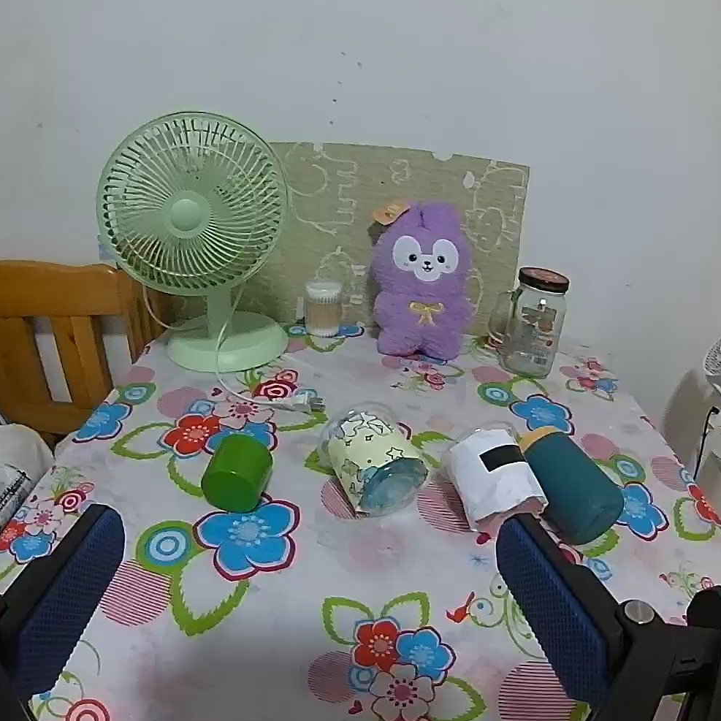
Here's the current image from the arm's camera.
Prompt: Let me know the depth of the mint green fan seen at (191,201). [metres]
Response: 0.432 metres

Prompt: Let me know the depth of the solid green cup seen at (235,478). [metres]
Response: 0.348 metres

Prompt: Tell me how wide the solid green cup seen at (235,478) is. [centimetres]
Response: 4.9 centimetres

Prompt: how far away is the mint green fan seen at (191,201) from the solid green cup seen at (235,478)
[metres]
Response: 0.285 metres

